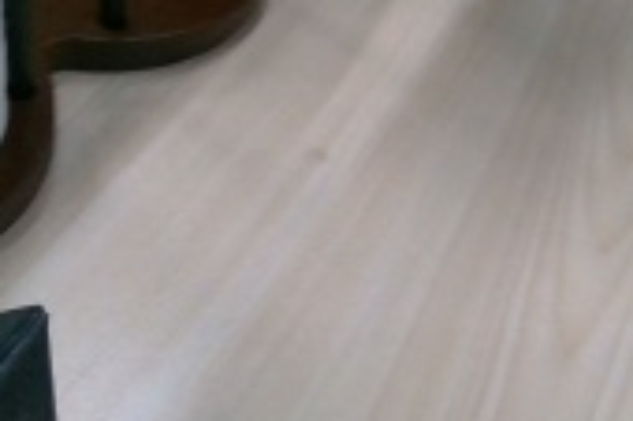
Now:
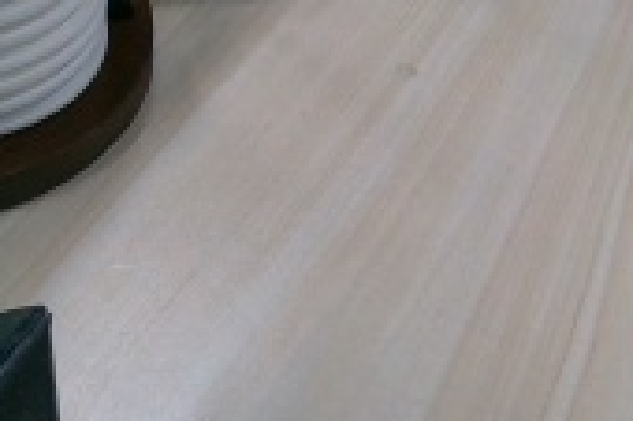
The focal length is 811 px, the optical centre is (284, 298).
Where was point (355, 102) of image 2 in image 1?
[263, 188]
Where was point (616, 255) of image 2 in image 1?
[517, 350]
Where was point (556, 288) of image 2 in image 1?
[457, 386]
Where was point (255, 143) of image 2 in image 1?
[157, 230]
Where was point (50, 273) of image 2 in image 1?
out of view
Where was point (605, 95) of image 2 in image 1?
[511, 184]
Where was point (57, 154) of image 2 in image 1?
out of view
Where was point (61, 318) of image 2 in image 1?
out of view
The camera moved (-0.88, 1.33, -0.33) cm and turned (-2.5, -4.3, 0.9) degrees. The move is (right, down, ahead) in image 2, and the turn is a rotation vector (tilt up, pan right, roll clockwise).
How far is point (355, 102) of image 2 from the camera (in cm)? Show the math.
Match in image 1: (263, 188)
Lens distortion: small
Without the rotation = (263, 188) rotated by (2.5, 4.3, -0.9) degrees = (322, 151)
Shift in y = 151 - 102 = 49 px
Pixels from centre = 151 - 298 = -147 px
Depth = (focal length * move down - pixels from centre * move ahead) / shift = (811 * 1.33 - (-147) * (-0.33)) / 49 = (1078.63 - 48.51) / 49 = 1030.12 / 49 = 21.0 cm
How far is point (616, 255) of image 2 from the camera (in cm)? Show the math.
Match in image 1: (517, 350)
Lens distortion: small
Without the rotation = (517, 350) rotated by (2.5, 4.3, -0.9) degrees = (585, 311)
Shift in y = 311 - 255 = 56 px
Pixels from centre = 311 - 298 = 13 px
Depth = (focal length * move down - pixels from centre * move ahead) / shift = (811 * 1.33 - 13 * (-0.33)) / 56 = (1078.63 - (-4.29)) / 56 = 1082.92 / 56 = 19.3 cm
